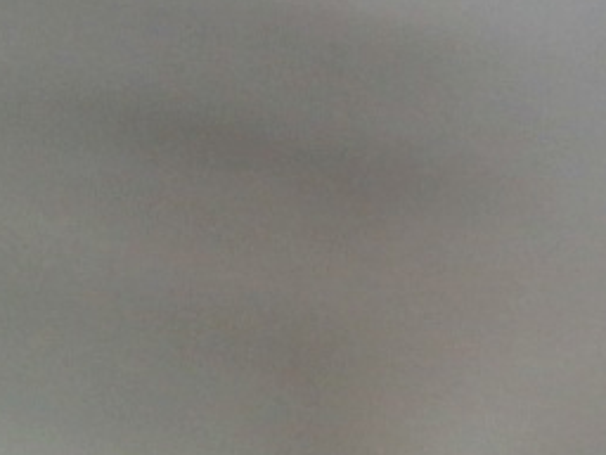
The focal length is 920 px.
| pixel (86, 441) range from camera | 75.8 centimetres |
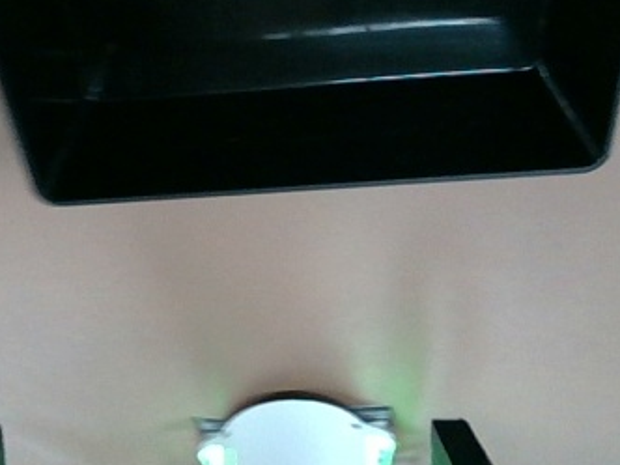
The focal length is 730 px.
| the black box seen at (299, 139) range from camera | 43.5 centimetres |
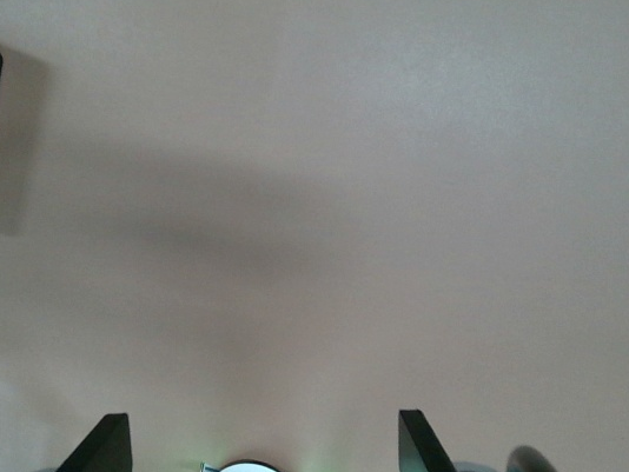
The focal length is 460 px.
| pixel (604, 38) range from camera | 52.4 centimetres |
